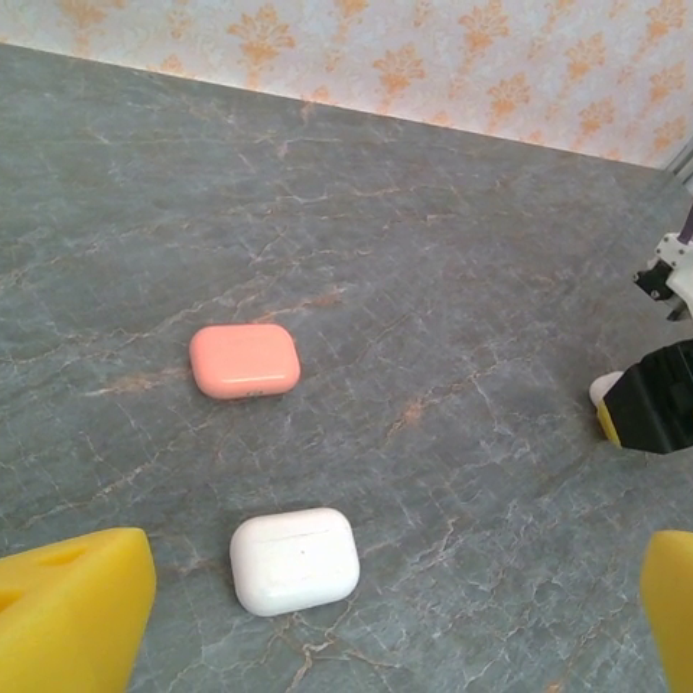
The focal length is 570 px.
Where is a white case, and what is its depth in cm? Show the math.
Pixel: (292, 559)
Opposite edges: (232, 572), (356, 549)
Apparent size = √((356 − 232)² + (572 − 549)²) = 126 px
Physical size ≈ 5.8 cm
Depth = focal length × physical size ÷ apparent size = 570 × 5.8 ÷ 126 = 26.2 cm
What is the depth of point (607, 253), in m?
0.586
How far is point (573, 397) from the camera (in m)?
0.432
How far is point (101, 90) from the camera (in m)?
0.436
